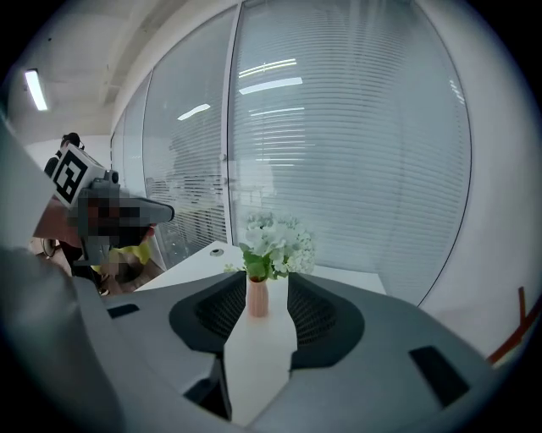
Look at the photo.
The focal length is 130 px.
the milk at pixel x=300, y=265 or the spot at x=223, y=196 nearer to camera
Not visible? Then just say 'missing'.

missing

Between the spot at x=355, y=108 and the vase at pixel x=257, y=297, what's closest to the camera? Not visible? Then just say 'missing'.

vase at pixel x=257, y=297

